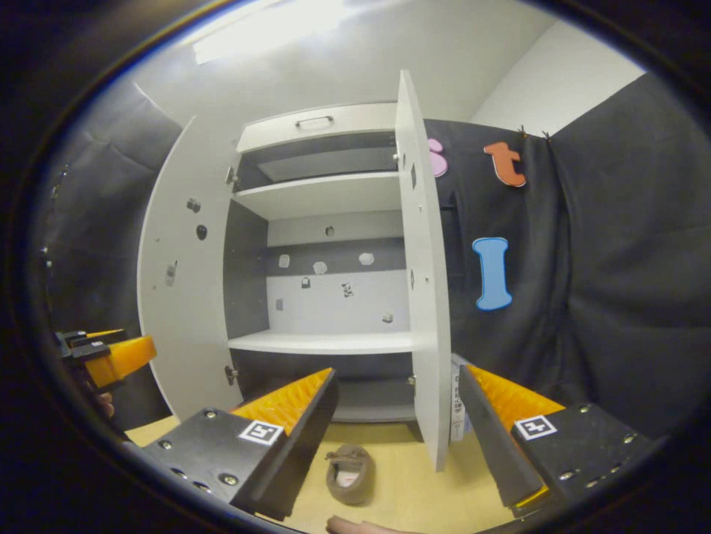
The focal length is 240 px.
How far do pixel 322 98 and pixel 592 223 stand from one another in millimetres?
1929

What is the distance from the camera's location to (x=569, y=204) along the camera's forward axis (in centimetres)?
73.7

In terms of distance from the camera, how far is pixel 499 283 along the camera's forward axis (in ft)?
2.627

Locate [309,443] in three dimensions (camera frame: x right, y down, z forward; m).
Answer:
(-0.026, 0.091, 0.080)

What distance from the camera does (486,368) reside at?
0.785 meters

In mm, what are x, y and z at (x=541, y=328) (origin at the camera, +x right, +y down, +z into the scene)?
(781, 304, 753)

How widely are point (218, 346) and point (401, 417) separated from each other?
0.474 m

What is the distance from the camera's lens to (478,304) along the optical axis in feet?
2.645

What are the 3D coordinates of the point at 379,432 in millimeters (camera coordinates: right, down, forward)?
(47, 567, 554)

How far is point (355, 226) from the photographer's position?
80.6cm

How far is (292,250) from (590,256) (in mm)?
1203

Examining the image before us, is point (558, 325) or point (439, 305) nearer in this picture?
point (439, 305)

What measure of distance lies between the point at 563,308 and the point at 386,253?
0.845 metres

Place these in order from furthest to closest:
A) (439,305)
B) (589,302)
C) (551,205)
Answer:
(551,205), (589,302), (439,305)

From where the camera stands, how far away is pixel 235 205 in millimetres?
608

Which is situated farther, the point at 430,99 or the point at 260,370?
the point at 430,99

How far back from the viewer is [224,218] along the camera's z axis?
0.562 meters

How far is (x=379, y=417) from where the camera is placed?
449mm

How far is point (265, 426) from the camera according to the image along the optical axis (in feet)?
0.234

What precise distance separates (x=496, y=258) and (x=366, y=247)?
1.686ft

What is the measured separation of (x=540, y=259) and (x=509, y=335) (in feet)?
1.266

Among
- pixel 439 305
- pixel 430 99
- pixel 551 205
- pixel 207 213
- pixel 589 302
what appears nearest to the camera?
pixel 439 305
